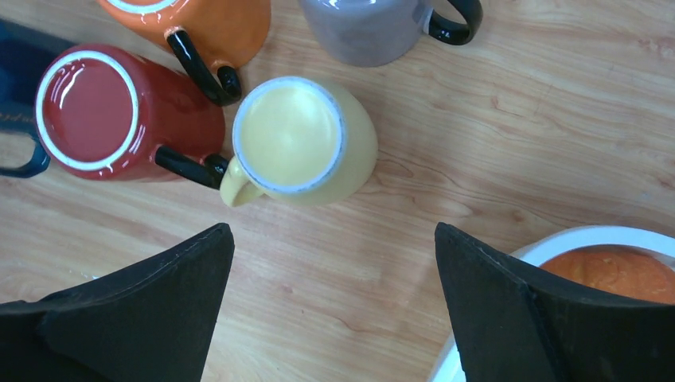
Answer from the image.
> An arrow drawn on the photo from the red mug seen at (127, 118) to the handle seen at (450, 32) points which way horizontally, left or right?
right
> Which direction would be a mistaken instruction for sliding from the red mug seen at (127, 118) over to the handle in this image, left or right?
left
> Fill the blank with right or left so the sentence is correct for the camera view: 'The gripper is not to the ___ of the blue mug seen at (31, 48).'
left
> Working up from the photo's lower edge, would the red mug seen at (127, 118) be met sooner than the handle?
yes
> Sliding the blue mug seen at (31, 48) straight sideways out of the frame, which way is the longer trip, right or left?
right
> With y measured upward from the image's bottom edge, is the y of the blue mug seen at (31, 48) less than the y of the red mug seen at (127, 118)?
no
